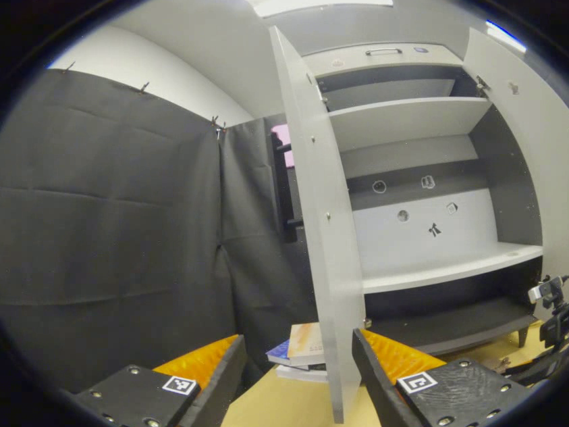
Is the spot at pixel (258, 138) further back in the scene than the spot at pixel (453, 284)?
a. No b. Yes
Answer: b. Yes
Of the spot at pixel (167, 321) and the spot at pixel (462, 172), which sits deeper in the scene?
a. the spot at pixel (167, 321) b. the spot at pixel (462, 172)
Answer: a. the spot at pixel (167, 321)
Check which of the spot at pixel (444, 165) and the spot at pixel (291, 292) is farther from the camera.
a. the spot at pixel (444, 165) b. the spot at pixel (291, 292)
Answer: b. the spot at pixel (291, 292)
